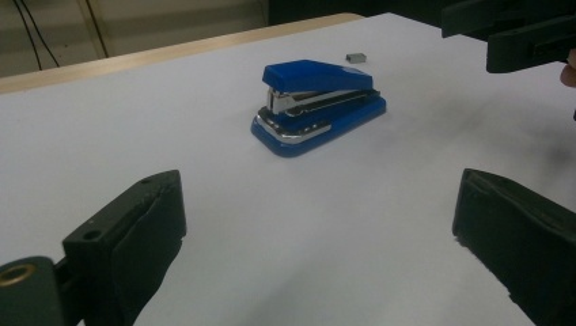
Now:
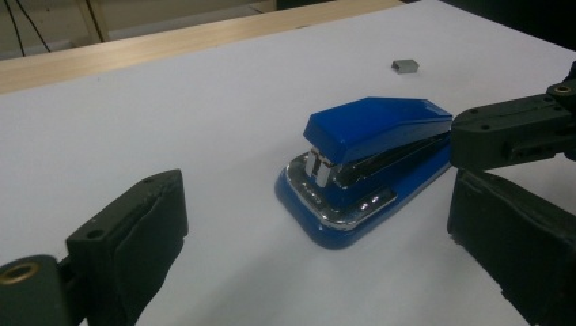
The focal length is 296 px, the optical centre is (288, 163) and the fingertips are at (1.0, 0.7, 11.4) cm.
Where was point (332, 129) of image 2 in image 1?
[275, 71]
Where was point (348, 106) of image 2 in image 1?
[290, 62]
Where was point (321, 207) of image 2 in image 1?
[278, 129]
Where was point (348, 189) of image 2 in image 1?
[295, 117]
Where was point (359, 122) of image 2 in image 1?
[295, 70]
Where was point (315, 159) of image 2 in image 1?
[271, 96]
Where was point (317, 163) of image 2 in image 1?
[272, 98]
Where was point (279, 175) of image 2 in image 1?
[252, 120]
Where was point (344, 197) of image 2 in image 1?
[294, 124]
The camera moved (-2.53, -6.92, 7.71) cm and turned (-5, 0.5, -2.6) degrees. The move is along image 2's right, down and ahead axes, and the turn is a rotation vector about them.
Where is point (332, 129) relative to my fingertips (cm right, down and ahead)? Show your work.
Same point in image 1: (275, 71)
Lens distortion: small
Without the rotation = (275, 71) rotated by (5, -0.5, 2.6) degrees = (277, 41)
Disparity in y = 41 - 129 = -88 px
Pixels from centre = 41 - 163 = -122 px
Depth = (focal length * move down - pixels from centre * move ahead) / disparity = (296 * (-6.92) - (-122) * 7.71) / (-88) = (-2048.32 - (-940.62)) / (-88) = -1107.7 / (-88) = 12.6 cm
Right of the camera = (x - centre x) * depth / focal length = (332 - 288) * 12.6 / 296 = 1.9 cm
Down from the camera = (y - centre y) * depth / focal length = (129 - 163) * 12.6 / 296 = -1.4 cm
From the fingertips = (right, down, depth) - fingertips = (1.9, -1.4, 12.6) - (1.0, 0.7, 11.4) = (0.9, -2.1, 1.2) cm
Would the fingertips close on that exact spot? no
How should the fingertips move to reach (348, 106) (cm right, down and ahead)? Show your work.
Same point in image 1: (290, 62)
Lens distortion: small
Without the rotation = (290, 62) rotated by (5, -0.5, 2.6) degrees = (293, 32)
Disparity in y = 32 - 106 = -74 px
Pixels from centre = 32 - 163 = -131 px
Depth = (focal length * move down - pixels from centre * move ahead) / disparity = (296 * (-6.92) - (-131) * 7.71) / (-74) = (-2048.32 - (-1010.01)) / (-74) = -1038.31 / (-74) = 14.0 cm
Right of the camera = (x - centre x) * depth / focal length = (348 - 288) * 14.0 / 296 = 2.8 cm
Down from the camera = (y - centre y) * depth / focal length = (106 - 163) * 14.0 / 296 = -2.7 cm
From the fingertips = (right, down, depth) - fingertips = (2.8, -2.7, 14.0) - (1.0, 0.7, 11.4) = (1.8, -3.4, 2.6) cm
Would the fingertips close on that exact spot? no
